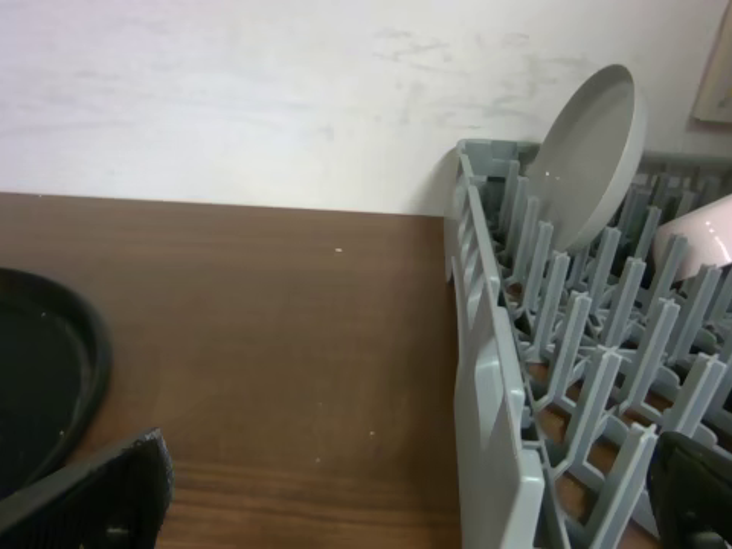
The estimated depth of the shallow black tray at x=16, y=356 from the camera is 13.9 in.
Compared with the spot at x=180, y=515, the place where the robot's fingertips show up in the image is higher.
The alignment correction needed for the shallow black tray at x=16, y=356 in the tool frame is 11.0 in left and 5.1 in down.
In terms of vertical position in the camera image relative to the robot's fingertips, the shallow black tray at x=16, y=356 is further up.
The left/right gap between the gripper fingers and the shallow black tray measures 11.0 in left.
